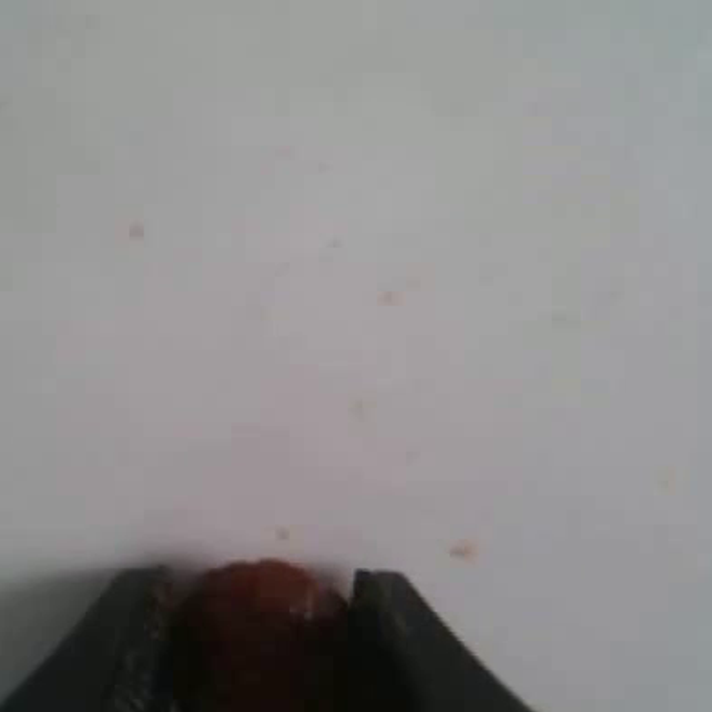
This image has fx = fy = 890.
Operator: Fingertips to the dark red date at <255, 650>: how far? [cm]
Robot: 1.5 centimetres
